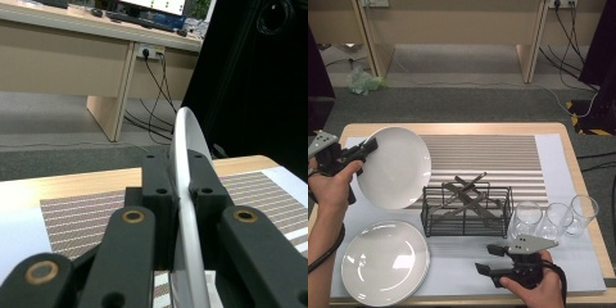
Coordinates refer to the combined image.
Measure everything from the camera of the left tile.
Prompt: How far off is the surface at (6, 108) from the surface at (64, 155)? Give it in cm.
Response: 70.9 centimeters

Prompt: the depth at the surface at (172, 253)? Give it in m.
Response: 0.085 meters

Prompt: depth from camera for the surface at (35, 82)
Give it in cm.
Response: 147.9 centimeters

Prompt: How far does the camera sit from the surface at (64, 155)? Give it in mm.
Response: 1631 millimeters

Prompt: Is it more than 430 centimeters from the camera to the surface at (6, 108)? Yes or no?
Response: no

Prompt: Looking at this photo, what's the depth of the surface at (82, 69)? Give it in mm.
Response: 1553 millimeters

